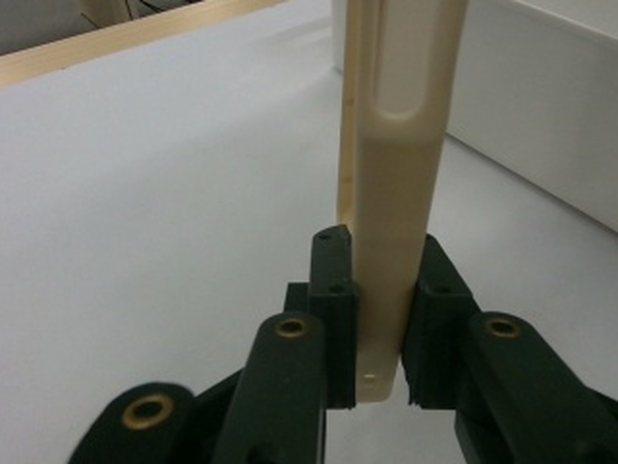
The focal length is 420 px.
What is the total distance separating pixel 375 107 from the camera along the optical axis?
6.0cm

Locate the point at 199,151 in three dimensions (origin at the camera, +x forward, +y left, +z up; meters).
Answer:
(0.278, 0.070, 0.052)

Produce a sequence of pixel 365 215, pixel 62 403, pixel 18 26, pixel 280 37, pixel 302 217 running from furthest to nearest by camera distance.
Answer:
pixel 18 26 > pixel 280 37 > pixel 302 217 > pixel 62 403 > pixel 365 215

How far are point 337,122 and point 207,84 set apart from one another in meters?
0.11

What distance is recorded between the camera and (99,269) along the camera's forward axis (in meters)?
0.22

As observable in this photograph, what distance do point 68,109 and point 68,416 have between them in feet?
0.73

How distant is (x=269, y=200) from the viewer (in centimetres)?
25.0

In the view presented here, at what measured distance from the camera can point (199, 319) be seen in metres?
0.20

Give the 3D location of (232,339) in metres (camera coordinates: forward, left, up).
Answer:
(0.192, 0.034, -0.049)

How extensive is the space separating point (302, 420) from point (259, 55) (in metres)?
0.36

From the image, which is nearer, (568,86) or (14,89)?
(568,86)

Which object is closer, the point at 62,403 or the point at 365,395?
the point at 365,395

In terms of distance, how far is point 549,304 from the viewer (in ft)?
0.66

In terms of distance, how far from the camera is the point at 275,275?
215mm

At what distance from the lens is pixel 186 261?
0.724ft

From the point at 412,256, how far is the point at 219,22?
398mm

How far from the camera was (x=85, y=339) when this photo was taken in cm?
19.2

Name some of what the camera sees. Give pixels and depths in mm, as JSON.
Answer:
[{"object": "cream phone case", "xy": [394, 163], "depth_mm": 65}]
